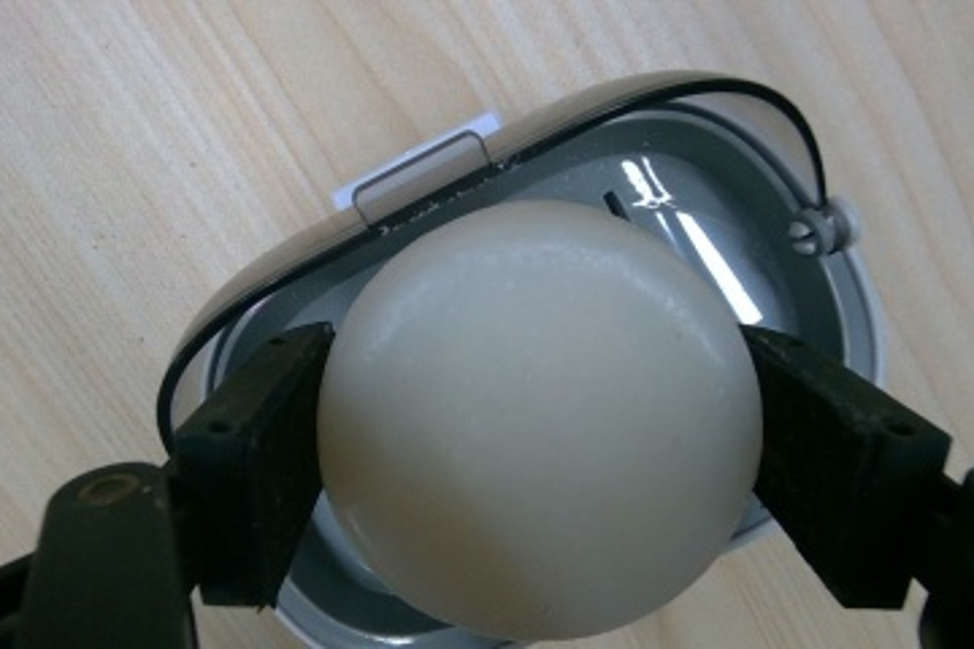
Q: Tell me if the cream white ball is wider than 1.5 in.
[1] Yes
[2] No
A: 1
Q: depth from camera for the cream white ball
[1] 3.0 in
[2] 4.4 in
A: 1
